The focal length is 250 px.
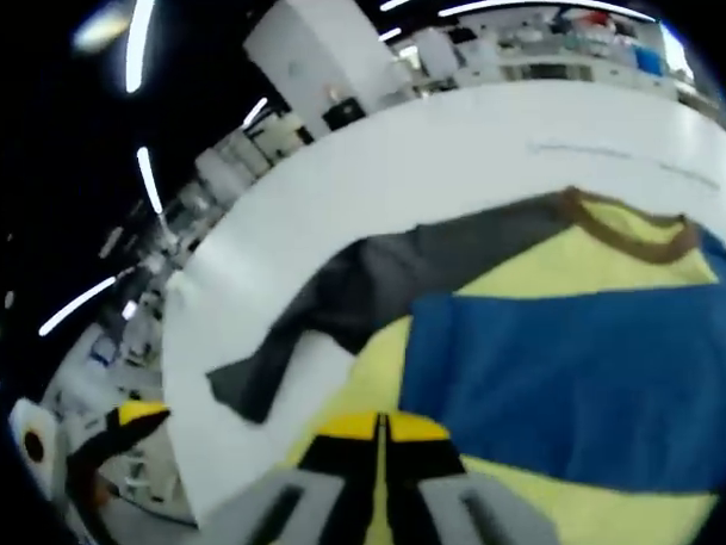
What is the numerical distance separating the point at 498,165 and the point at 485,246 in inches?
5.55

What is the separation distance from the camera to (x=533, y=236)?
146 millimetres

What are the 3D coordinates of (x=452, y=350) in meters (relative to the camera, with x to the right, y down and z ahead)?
(0.048, 0.041, 0.124)

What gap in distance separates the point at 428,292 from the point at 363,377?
6.9cm

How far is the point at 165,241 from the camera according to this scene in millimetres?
4096

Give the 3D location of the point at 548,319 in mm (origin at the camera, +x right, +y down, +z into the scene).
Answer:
(99, 23, 105)

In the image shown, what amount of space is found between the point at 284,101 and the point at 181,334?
10.138 feet

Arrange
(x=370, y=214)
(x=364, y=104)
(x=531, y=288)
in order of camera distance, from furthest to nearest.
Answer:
(x=364, y=104) > (x=370, y=214) > (x=531, y=288)

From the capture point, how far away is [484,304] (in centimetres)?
13.2

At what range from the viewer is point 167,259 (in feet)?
13.50

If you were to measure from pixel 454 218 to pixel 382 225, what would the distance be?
0.270 ft

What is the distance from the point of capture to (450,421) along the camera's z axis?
100 mm

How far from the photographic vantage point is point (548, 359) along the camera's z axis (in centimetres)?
9.0

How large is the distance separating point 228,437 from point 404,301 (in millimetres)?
208

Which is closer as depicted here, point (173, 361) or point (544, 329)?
point (544, 329)

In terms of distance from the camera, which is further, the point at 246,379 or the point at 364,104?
the point at 364,104

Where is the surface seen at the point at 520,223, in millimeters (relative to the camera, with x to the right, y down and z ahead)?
(118, -40, 161)

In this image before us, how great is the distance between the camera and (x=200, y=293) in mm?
526

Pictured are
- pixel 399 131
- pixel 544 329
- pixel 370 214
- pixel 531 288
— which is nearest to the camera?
pixel 544 329

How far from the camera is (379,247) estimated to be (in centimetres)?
21.7

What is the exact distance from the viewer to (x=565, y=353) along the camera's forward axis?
8.7cm

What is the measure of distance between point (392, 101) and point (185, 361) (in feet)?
9.28
